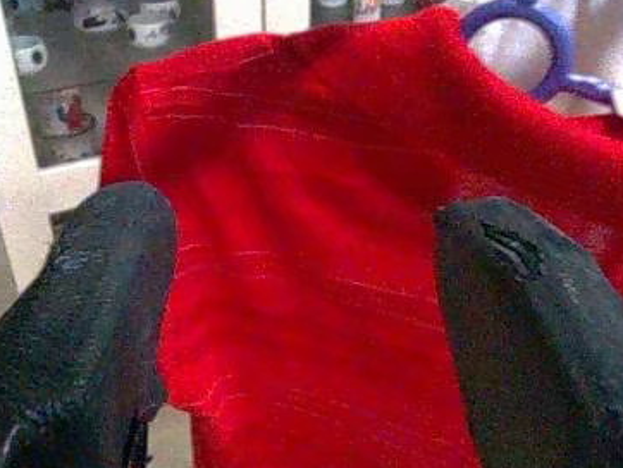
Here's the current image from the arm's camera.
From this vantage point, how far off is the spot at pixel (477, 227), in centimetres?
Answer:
8.5 cm
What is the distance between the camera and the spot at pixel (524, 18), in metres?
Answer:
0.258 m
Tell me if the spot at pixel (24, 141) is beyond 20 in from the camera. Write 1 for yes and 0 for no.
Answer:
1
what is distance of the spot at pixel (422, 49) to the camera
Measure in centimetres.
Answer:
24.4 cm
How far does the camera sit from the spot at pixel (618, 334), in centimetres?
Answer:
7.1 cm
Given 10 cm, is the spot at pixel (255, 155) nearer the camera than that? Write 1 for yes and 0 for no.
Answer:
0
